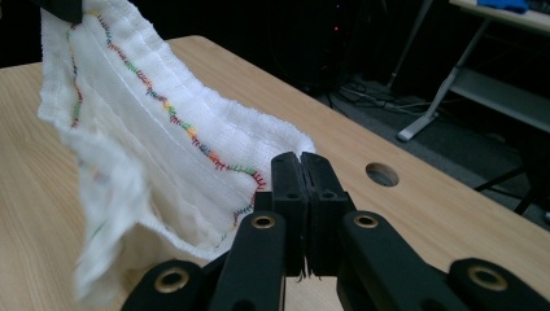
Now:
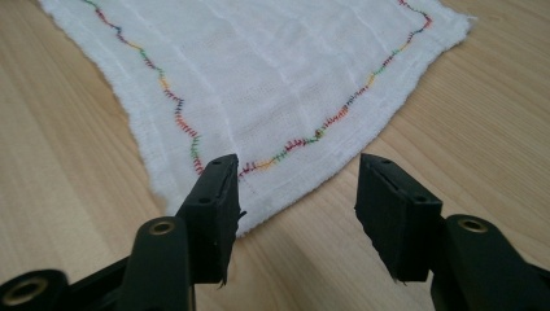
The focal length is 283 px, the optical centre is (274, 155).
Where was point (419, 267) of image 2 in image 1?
on the gripper
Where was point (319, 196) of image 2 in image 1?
out of view
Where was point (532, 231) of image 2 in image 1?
out of view
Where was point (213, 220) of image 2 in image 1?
on the gripper
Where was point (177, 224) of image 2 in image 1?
on the gripper
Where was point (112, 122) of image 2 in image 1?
out of view
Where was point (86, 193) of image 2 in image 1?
out of view
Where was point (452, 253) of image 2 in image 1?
on the gripper
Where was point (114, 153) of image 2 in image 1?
out of view
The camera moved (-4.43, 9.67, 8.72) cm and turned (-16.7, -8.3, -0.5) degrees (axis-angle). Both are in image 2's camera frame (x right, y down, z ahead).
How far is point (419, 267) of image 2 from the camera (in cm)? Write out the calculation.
Match in image 1: it moves with the camera, so can't triangulate
Depth ~ 7.2 cm
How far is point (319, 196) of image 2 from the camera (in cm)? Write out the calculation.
Match in image 1: out of view, so can't triangulate
Depth ~ 15.1 cm
